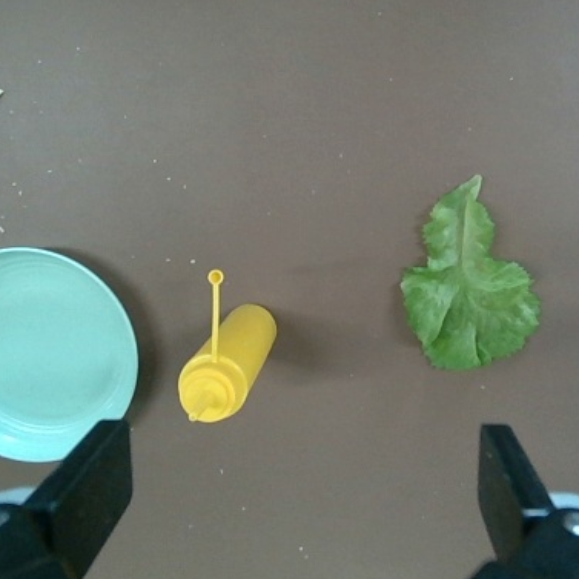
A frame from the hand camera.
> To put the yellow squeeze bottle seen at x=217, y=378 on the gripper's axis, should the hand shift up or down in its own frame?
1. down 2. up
1. down
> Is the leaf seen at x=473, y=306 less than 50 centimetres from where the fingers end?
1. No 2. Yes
2. Yes
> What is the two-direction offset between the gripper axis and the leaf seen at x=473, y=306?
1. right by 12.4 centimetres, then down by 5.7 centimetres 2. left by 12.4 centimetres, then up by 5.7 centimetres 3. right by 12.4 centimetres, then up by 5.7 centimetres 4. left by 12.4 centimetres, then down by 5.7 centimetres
1. right by 12.4 centimetres, then down by 5.7 centimetres
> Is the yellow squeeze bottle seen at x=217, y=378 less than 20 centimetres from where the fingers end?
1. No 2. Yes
1. No
